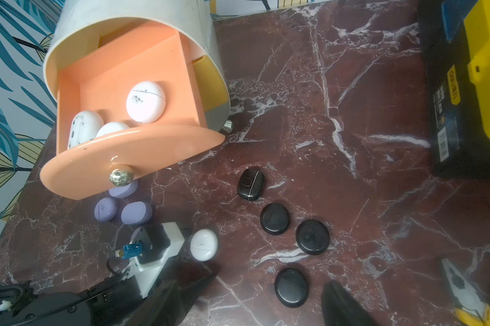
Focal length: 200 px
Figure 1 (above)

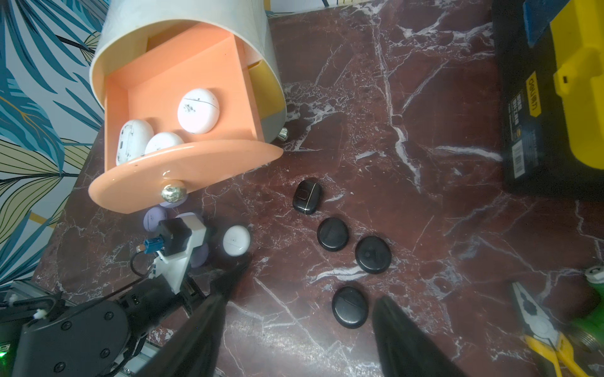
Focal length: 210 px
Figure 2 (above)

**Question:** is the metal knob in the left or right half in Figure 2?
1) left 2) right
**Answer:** 1

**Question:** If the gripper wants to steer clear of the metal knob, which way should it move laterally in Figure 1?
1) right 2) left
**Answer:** 1

